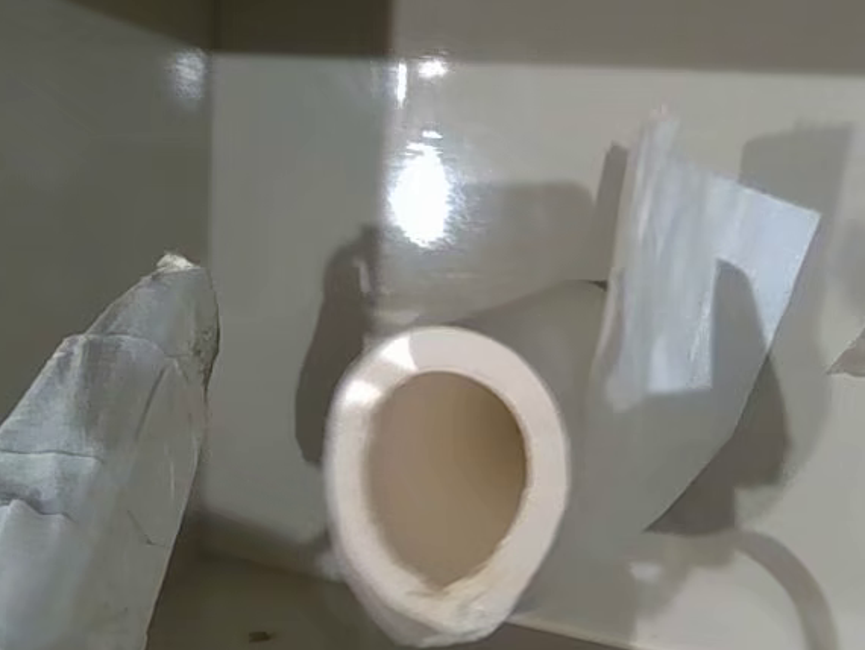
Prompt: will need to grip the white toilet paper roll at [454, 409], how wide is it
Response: about 5.1 cm

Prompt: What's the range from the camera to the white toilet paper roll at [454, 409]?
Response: about 21.1 cm

